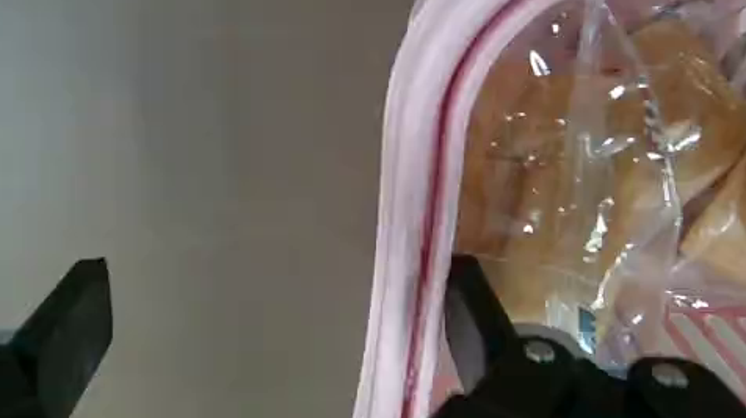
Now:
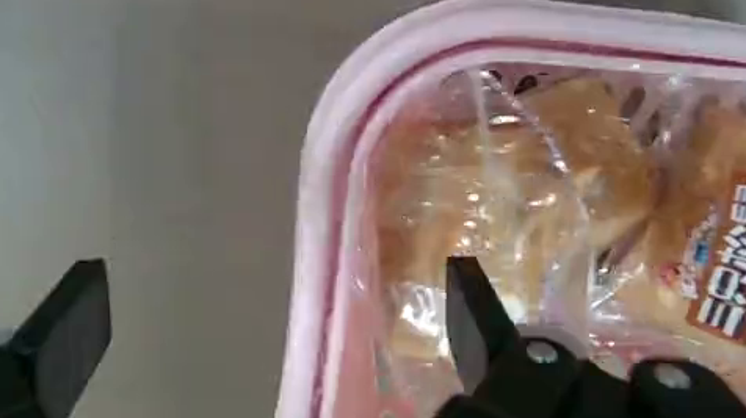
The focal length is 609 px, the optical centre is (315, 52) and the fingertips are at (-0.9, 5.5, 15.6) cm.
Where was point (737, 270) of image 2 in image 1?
out of view
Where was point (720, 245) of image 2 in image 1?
out of view
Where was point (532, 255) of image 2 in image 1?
[617, 224]
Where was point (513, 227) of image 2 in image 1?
[602, 192]
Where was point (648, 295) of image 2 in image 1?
out of view
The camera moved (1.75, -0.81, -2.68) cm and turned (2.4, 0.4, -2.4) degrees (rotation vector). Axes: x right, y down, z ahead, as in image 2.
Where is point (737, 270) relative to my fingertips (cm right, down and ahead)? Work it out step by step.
In image 1: out of view, so can't triangulate
Depth ≈ 20.2 cm
Right of the camera ≈ 14.2 cm
Down from the camera ≈ 7.3 cm
Offset = (right, down, depth) − fingertips = (14.2, 7.3, 20.2) − (-0.9, 5.5, 15.6) = (15.1, 1.8, 4.6) cm
Between the fingers? no
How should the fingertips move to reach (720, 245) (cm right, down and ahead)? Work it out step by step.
In image 1: out of view, so can't triangulate
Depth ≈ 20.3 cm
Right of the camera ≈ 13.7 cm
Down from the camera ≈ 6.5 cm
Offset = (right, down, depth) − fingertips = (13.7, 6.5, 20.3) − (-0.9, 5.5, 15.6) = (14.6, 1.0, 4.7) cm
Between the fingers? no
